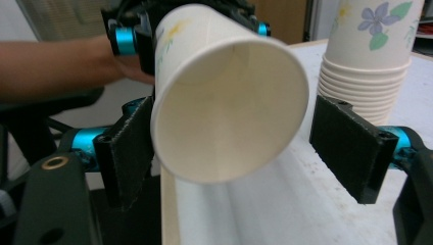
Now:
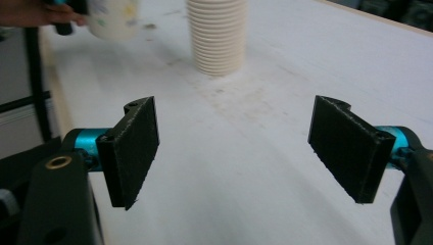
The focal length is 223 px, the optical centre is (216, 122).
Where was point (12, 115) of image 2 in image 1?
hidden
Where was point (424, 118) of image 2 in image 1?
out of view
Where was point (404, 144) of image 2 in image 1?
on the gripper
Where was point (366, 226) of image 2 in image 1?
out of view
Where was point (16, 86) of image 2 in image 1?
hidden
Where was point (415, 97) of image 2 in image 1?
out of view
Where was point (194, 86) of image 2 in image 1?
[310, 169]
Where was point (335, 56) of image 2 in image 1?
out of view
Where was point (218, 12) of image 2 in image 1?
[363, 94]
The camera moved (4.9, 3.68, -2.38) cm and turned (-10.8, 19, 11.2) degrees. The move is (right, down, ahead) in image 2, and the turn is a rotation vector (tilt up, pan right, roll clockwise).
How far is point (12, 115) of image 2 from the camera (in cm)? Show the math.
Match in image 1: hidden, so can't triangulate
Depth by eye ~ 129.9 cm
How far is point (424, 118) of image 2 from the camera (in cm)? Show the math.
Match in image 1: out of view, so can't triangulate
Depth by eye ~ 22.8 cm
